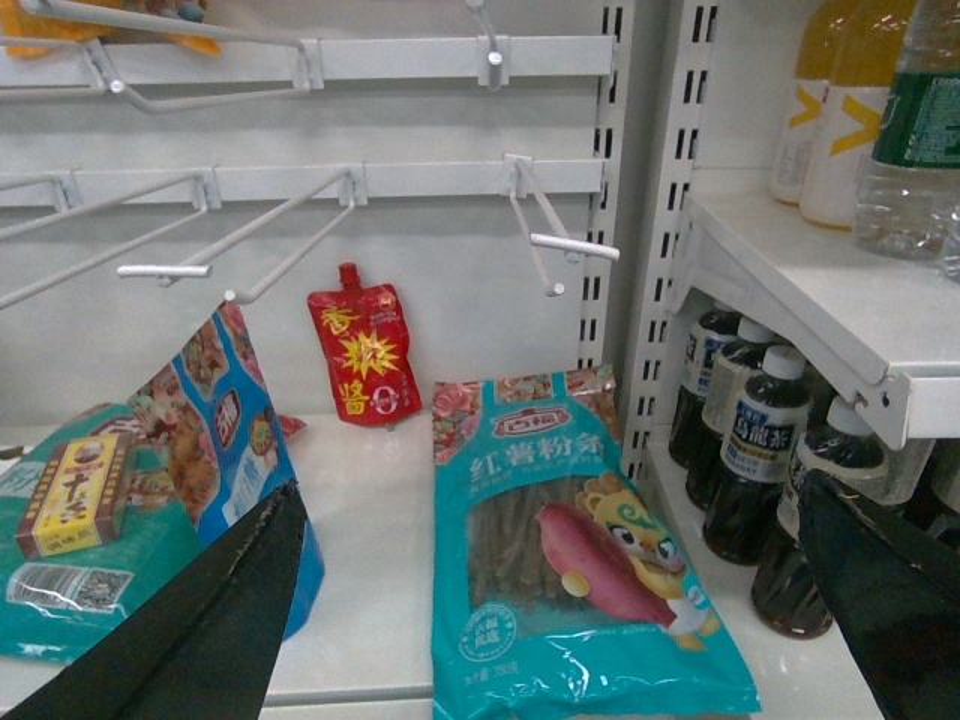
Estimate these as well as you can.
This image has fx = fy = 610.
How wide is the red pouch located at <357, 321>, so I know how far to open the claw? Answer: 9.0 centimeters
